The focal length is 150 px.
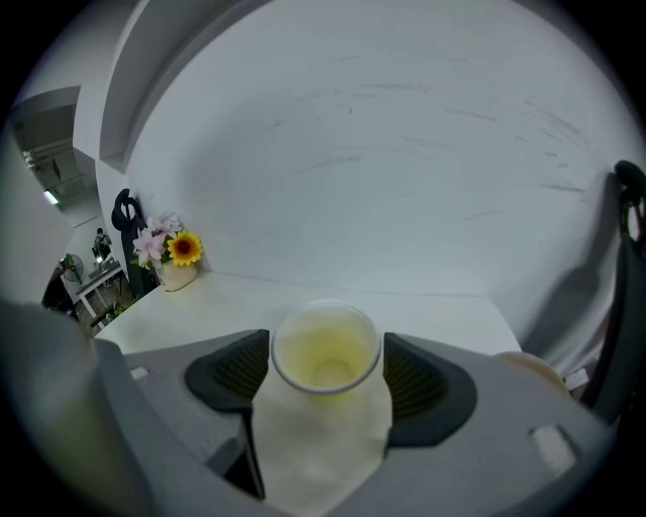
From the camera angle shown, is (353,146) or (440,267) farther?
(440,267)

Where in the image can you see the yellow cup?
(325, 349)

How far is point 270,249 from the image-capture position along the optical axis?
0.270 meters

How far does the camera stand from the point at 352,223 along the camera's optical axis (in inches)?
7.96

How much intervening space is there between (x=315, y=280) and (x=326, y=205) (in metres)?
0.130

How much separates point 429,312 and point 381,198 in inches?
6.67

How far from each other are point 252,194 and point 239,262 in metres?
0.160

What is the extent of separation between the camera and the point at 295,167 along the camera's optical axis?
191mm

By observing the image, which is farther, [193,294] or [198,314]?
[193,294]

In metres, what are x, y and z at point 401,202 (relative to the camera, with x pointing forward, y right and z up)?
(0.170, 0.095, 0.068)

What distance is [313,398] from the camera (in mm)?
114

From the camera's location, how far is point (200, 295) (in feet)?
0.933

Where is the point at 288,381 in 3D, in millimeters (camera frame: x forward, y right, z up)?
(73, -21, -72)

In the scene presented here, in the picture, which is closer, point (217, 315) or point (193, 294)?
point (217, 315)

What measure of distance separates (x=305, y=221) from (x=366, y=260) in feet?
0.353

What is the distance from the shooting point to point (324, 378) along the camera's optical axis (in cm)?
13.5

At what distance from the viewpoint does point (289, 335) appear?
0.110m

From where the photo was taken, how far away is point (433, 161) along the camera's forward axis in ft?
0.446
